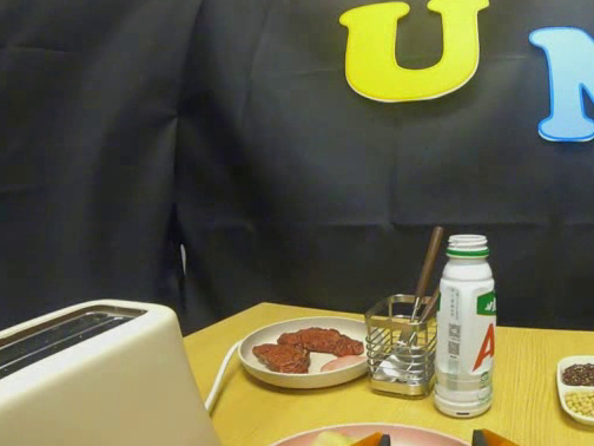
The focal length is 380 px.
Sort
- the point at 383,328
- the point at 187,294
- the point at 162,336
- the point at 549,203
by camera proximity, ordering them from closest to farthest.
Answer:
the point at 162,336
the point at 383,328
the point at 549,203
the point at 187,294

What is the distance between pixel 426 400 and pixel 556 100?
61.7cm

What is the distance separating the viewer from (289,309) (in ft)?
2.397

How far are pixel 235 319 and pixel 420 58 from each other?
0.671 m

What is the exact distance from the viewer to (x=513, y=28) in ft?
1.887

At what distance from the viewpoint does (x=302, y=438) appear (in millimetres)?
254

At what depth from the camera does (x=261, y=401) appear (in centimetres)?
36.8

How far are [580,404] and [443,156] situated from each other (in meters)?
0.530

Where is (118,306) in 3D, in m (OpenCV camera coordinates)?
(-0.148, 0.064, 0.269)

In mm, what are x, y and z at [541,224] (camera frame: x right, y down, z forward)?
(419, -7, 562)

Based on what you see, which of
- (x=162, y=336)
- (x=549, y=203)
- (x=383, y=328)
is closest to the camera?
(x=162, y=336)

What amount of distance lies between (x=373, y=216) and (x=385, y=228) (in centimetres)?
3.6

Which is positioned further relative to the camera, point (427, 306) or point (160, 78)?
point (160, 78)

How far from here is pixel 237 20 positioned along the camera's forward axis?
0.889 meters

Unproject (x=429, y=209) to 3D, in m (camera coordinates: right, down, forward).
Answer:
(0.238, -0.031, 0.662)

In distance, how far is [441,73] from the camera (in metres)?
0.652

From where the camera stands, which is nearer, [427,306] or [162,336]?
[162,336]

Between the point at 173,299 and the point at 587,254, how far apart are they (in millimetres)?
965

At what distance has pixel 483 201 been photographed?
0.614 metres

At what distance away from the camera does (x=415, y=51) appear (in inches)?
26.69

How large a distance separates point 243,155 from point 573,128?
0.682 m

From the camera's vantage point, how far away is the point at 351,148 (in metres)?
0.733

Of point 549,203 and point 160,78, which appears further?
point 160,78
